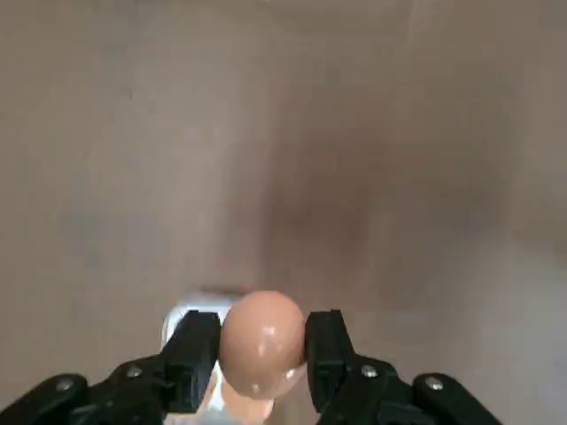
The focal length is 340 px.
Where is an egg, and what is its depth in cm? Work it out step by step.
Position in the image: (262, 334)
Opposite edges: (260, 399), (263, 291)
Apparent size = sqrt((263 - 260)**2 + (399 - 291)**2) = 108 px
Physical size ~ 4.0 cm
Distance from the camera = focal length * physical size / apparent size = 340 * 4.0 / 108 = 12.6 cm
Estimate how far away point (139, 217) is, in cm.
30.0
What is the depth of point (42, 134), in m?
0.281
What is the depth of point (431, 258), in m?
0.341
